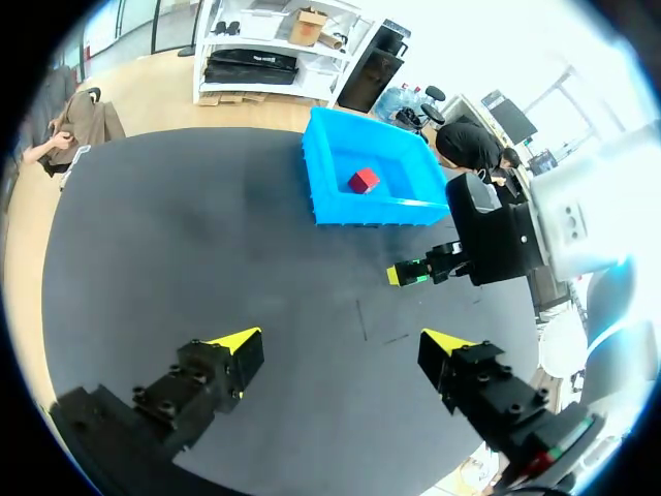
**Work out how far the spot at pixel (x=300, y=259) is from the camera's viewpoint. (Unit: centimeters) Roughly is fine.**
~25 cm.

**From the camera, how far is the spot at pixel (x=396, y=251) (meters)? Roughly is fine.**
~0.31 m.

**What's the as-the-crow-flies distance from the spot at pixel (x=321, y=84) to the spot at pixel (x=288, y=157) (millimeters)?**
~1523 mm.

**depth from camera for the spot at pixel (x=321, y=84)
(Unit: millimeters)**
~1296 mm.

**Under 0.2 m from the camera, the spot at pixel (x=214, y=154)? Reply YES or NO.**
NO.

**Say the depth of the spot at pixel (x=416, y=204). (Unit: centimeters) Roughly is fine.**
~26 cm.

